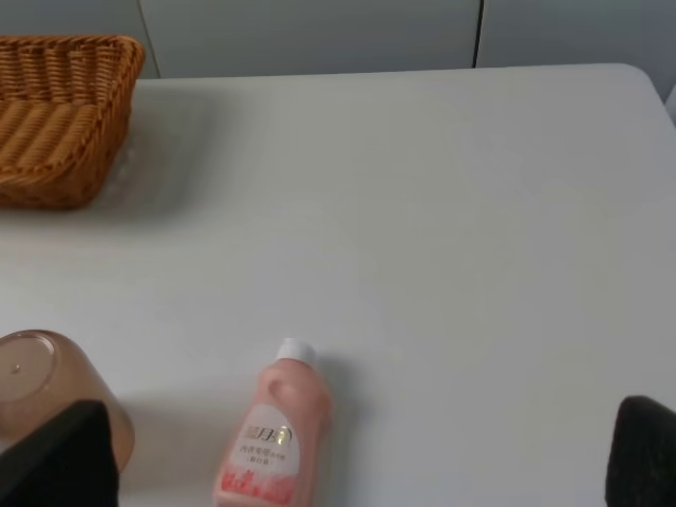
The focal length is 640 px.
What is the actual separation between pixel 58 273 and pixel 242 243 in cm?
13.9

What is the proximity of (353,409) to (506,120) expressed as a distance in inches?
13.09

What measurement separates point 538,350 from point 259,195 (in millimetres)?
256

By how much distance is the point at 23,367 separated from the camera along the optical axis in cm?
31.4

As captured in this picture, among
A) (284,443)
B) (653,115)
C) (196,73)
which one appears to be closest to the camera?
(284,443)

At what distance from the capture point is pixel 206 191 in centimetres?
55.1

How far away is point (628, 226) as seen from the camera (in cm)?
51.0

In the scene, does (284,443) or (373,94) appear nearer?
(284,443)

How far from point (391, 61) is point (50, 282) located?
46.5 cm

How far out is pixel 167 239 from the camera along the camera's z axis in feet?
1.684

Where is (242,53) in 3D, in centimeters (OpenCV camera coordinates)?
(-11.6, -23.7, 76.3)

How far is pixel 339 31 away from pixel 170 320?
1.401 feet

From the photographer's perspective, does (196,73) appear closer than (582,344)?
No

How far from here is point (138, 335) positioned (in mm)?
452

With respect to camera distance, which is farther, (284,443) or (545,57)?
(545,57)

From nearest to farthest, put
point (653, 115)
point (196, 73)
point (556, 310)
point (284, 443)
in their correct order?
1. point (284, 443)
2. point (556, 310)
3. point (653, 115)
4. point (196, 73)

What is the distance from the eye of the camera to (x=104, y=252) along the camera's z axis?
0.505 meters

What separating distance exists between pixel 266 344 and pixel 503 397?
6.30 inches

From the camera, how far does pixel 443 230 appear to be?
511 mm

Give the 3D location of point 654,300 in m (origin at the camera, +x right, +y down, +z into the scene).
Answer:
(0.222, 0.033, 0.460)

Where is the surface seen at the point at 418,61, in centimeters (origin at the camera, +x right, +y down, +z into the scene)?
(9.3, -22.8, 76.3)

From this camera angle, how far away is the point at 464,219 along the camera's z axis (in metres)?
0.520

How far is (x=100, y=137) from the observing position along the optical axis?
1.662ft
